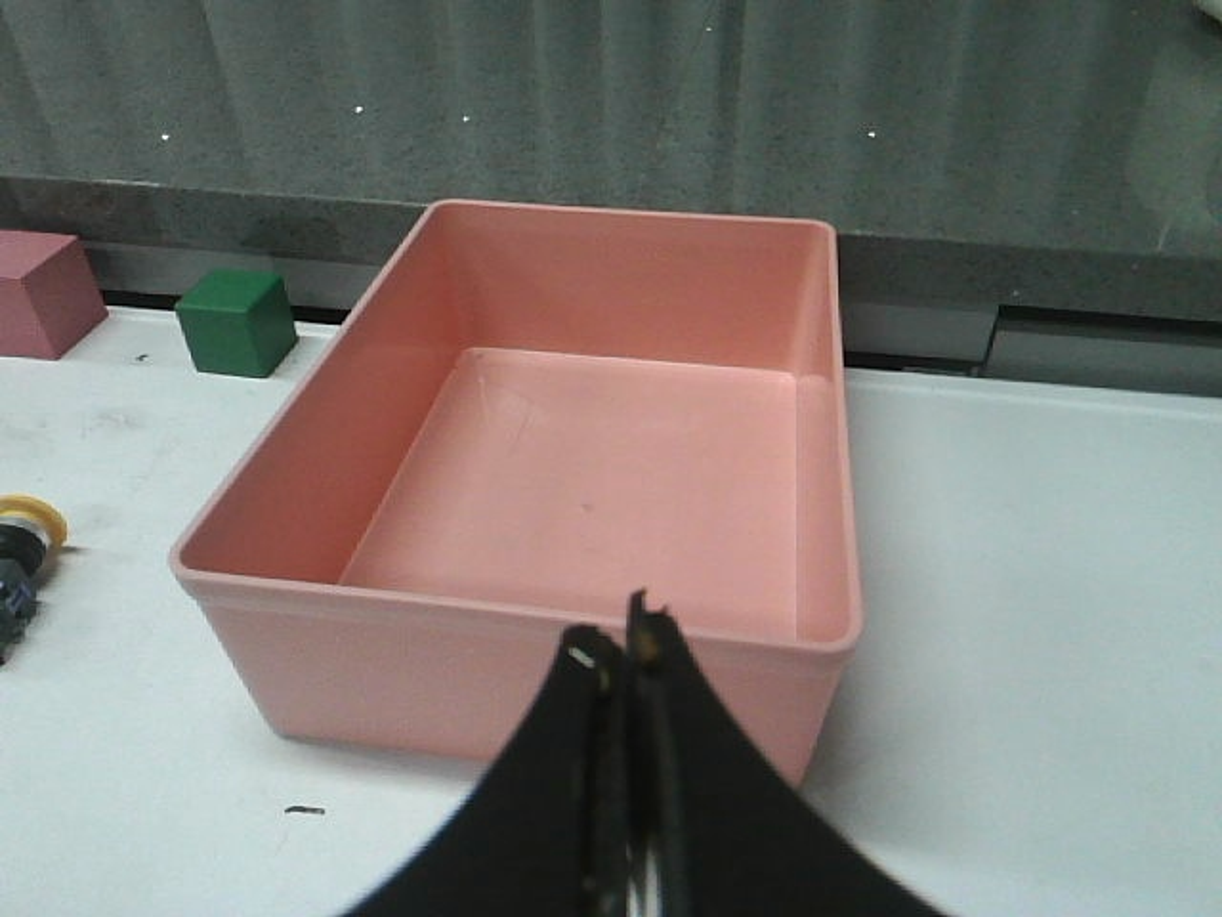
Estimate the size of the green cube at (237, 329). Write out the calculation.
Actual size: about 7.0 cm
Edge pixels: (222, 270), (250, 375)
Size in the image = sqrt((250 - 222)^2 + (375 - 270)^2) = 109 px
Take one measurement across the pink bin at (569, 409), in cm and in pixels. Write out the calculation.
Actual size: about 23.7 cm
Edge pixels: (242, 460), (850, 504)
Size in the image = sqrt((850 - 242)^2 + (504 - 460)^2) = 610 px
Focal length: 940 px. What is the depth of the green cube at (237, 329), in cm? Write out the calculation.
Distance from the camera = focal length * actual size / size in the image = 940 * 7.0 / 109 = 60.4 cm
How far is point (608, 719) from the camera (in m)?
0.091
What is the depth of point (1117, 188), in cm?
58.8
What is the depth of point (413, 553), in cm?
47.0
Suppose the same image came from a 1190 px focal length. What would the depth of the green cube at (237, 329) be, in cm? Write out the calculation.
Distance from the camera = focal length * actual size / size in the image = 1190 * 7.0 / 109 = 76.4 cm
